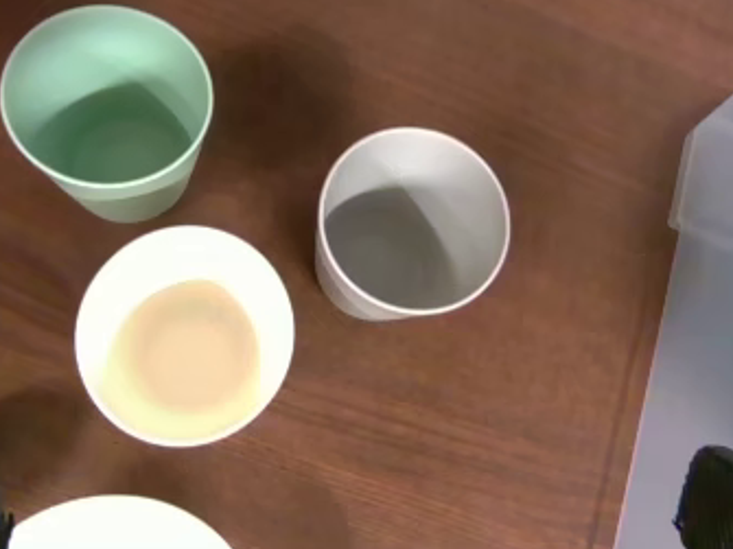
Depth of the surface at (731, 427) from the viewer? Use cm. Round it.
30
Work out how much farther the surface at (532, 193) lies from the camera than the surface at (123, 309) does. Use cm. Round it.
9
Which one is less deep in the scene, the surface at (351, 386) or the surface at (130, 254)?
surface at (130, 254)
